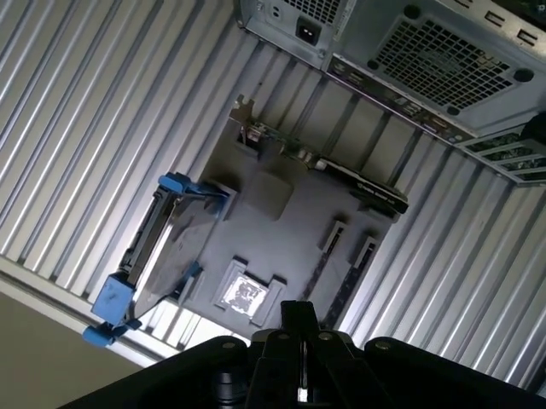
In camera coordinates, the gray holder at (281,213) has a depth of 35.1 centimeters.
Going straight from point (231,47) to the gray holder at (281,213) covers 18.8 centimeters.
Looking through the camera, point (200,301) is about 36.0 centimeters away.
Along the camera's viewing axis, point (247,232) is 35.9 centimeters out.
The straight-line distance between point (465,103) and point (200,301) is 31.2 centimeters.
